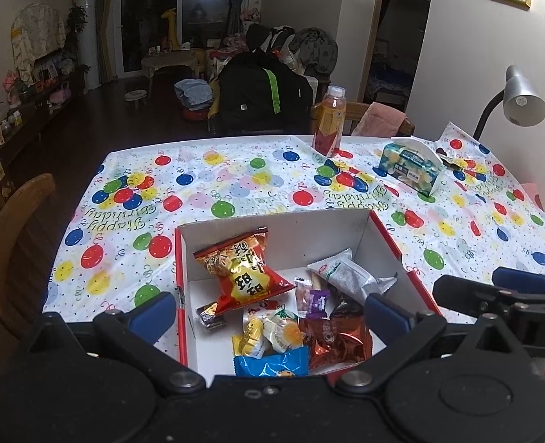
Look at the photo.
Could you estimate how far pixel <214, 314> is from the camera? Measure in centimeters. 35.1 cm
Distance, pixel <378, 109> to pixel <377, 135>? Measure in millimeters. 111 mm
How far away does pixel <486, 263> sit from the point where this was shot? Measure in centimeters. 49.4 cm
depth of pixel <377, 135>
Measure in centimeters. 111.2 cm
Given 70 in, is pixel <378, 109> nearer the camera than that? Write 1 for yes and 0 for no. 1
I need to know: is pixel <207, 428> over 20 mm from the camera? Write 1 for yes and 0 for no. 1
